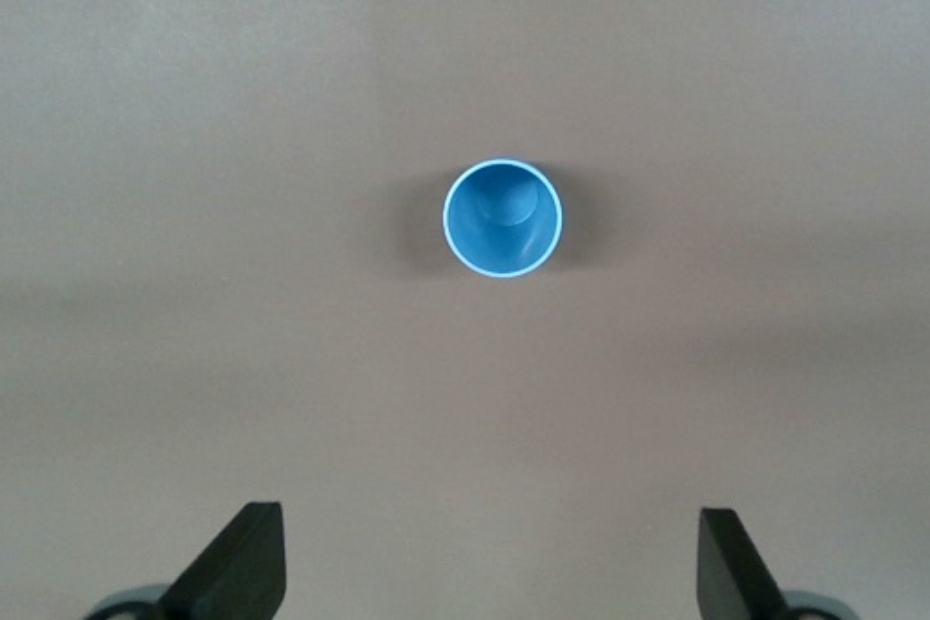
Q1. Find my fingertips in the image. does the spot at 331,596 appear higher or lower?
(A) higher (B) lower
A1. B

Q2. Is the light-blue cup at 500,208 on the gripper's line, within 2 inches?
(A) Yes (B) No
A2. B

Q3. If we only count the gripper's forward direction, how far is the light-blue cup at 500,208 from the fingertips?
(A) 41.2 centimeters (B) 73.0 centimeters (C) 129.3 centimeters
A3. A

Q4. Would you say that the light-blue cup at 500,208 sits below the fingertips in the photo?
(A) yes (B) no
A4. B

